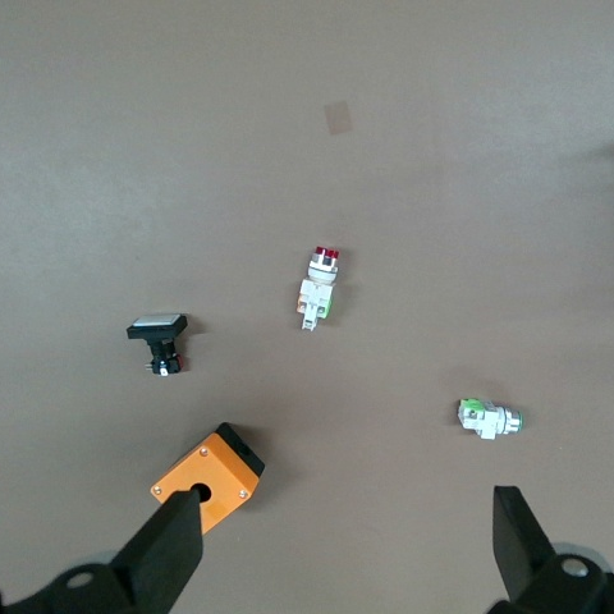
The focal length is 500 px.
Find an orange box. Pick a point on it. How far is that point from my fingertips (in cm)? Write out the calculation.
Where the fingertips would meet: at (350, 500), depth ≈ 16.4 cm
Orange box: at (207, 477), depth ≈ 48.7 cm
Ahead = object depth - fingertip depth = 48.7 - 16.4 = 32.3 cm
Right of the fingertips ≈ -16.1 cm
Down from the fingertips ≈ 10.1 cm
Distance = √(ahead² + right² + down²) = √(32.3² + (-16.1)² + 10.1²) = 37.5 cm
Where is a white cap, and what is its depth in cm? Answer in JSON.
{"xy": [161, 338], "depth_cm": 49.5}
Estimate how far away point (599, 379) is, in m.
0.540
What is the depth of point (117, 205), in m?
0.508
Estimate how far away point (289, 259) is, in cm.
51.8
